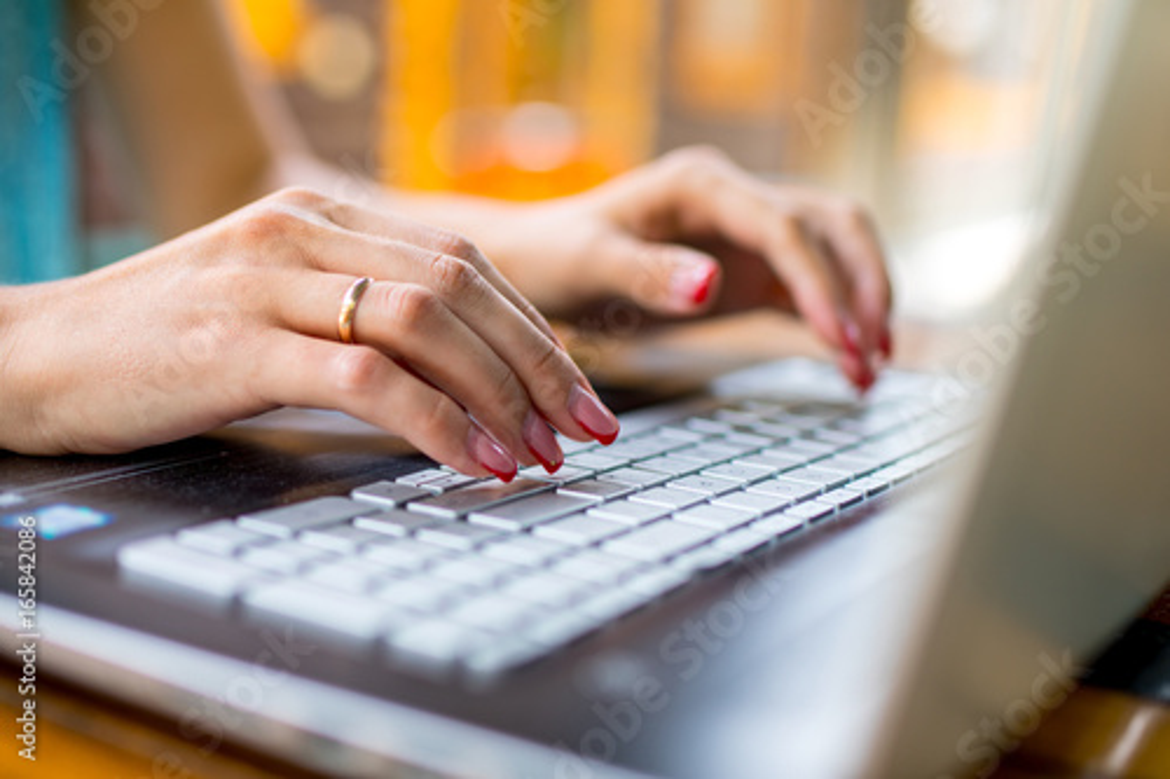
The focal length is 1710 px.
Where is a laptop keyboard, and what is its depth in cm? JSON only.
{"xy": [546, 532], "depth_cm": 51.6}
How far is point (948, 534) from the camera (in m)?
0.411
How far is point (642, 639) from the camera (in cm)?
45.3
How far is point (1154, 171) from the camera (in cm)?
47.3
